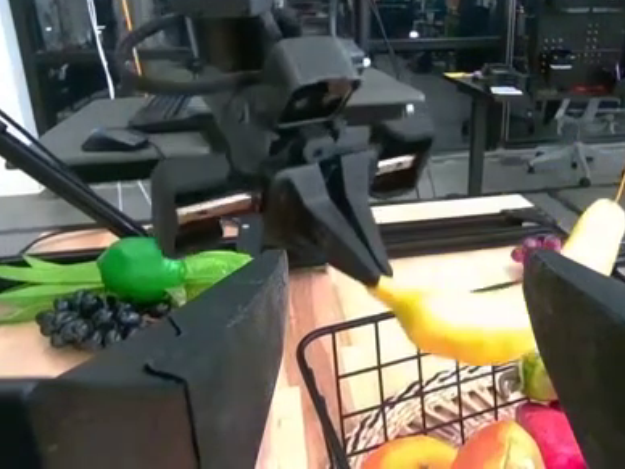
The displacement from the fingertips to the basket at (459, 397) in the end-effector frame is 68 millimetres right, 263 millimetres down and 240 millimetres forward.
